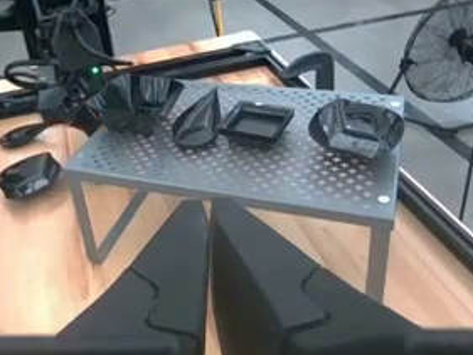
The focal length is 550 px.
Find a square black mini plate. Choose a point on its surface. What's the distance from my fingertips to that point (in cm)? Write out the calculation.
Where the fingertips would meet: at (210, 221), depth ≈ 10.9 cm
Square black mini plate: at (256, 121), depth ≈ 56.7 cm
Forward = object depth − fingertip depth = 56.7 − 10.9 = 45.8 cm
Right of the fingertips ≈ 9.2 cm
Down from the fingertips ≈ -2.5 cm
Total distance = √(forward² + right² + down²) = √(45.8² + 9.2² + (-2.5)²) = 46.8 cm
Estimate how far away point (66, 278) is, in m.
0.621
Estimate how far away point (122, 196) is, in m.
0.739
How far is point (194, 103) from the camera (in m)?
0.605
